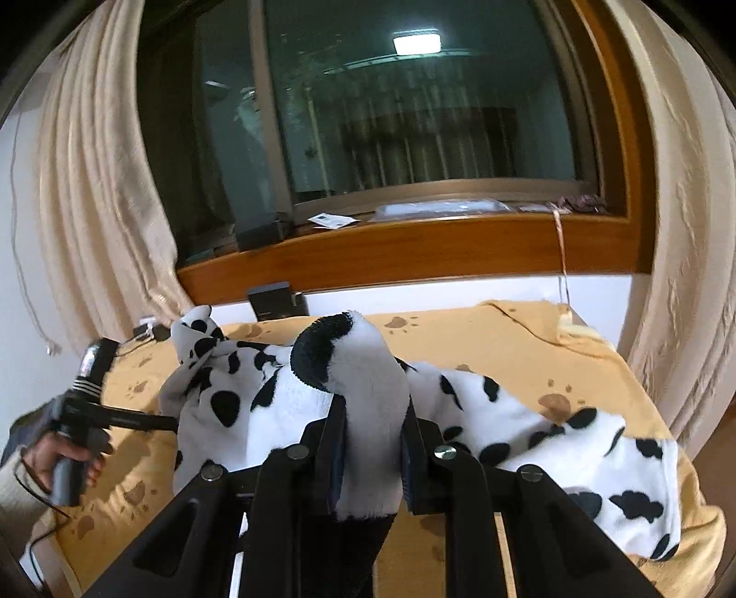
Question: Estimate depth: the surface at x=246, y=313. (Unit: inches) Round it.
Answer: About 25 inches

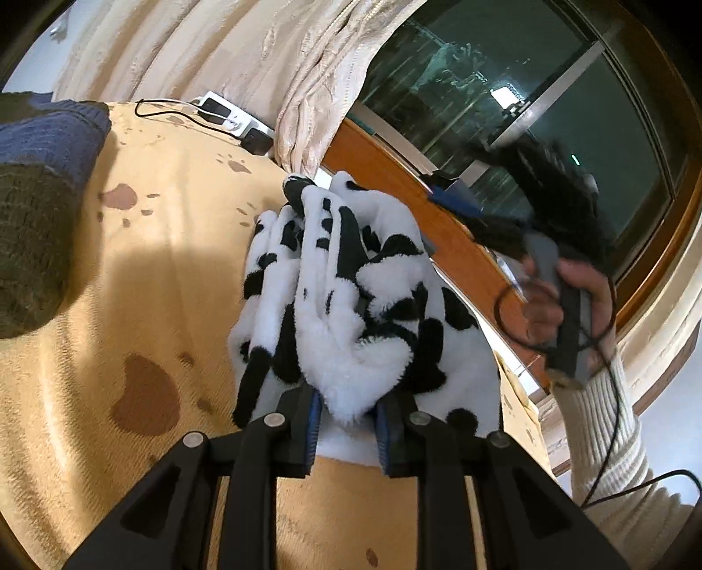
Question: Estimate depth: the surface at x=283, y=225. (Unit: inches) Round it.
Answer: About 8 inches

